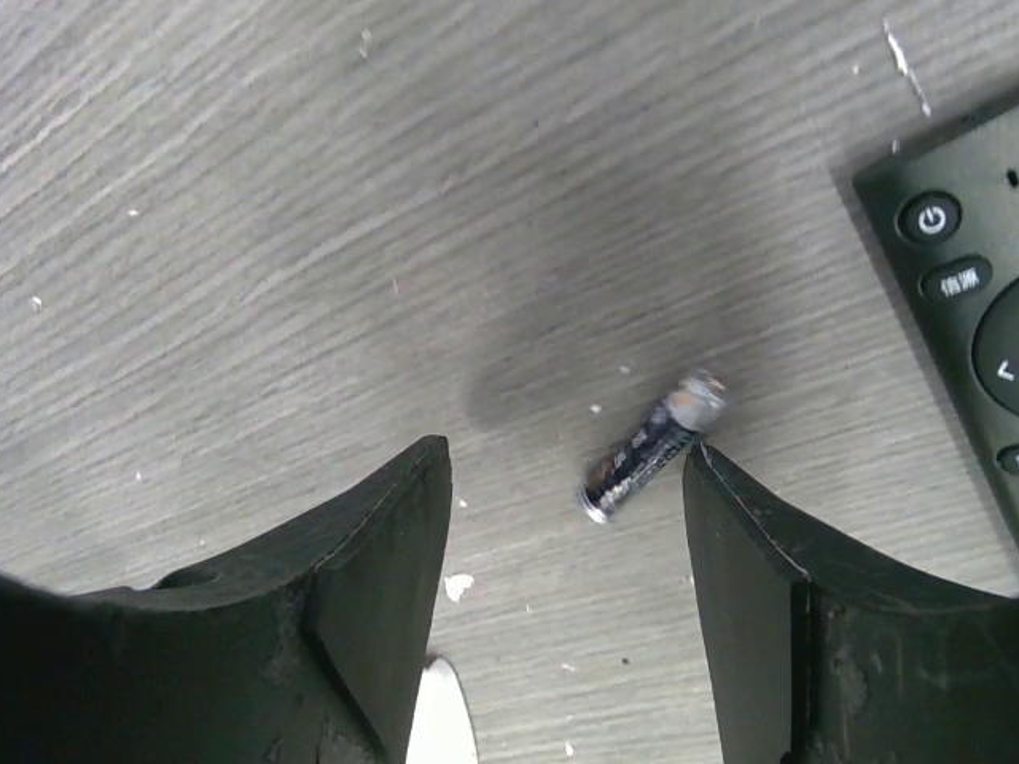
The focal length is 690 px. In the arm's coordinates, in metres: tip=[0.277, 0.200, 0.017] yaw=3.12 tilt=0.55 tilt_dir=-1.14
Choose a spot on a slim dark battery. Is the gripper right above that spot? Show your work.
Slim dark battery: at (687, 413)
Spot straight below the gripper: (576, 445)
Gap right in the picture ≈ 0.025 m
Gap up in the picture ≈ 0.012 m
Picture right, in the arm's axes = (cos(yaw), sin(yaw)) = (cos(3.12), sin(3.12)) = (-1.000, 0.022)
Picture up, in the arm's axes = (-sin(yaw), cos(yaw)) = (-0.022, -1.000)
Move = gap right × picture right + gap up × picture up = 0.025 × (-1.000, 0.022) + 0.012 × (-0.022, -1.000) = (-0.025, -0.011) m
New position = tip + move = (0.277, 0.200) + (-0.025, -0.011) = (0.252, 0.189) m
Distance to move = √((-0.025)² + (-0.011)²) = 0.027 m
Lined up (within 0.02 m)? 0.027 ≥ 0.02, so no
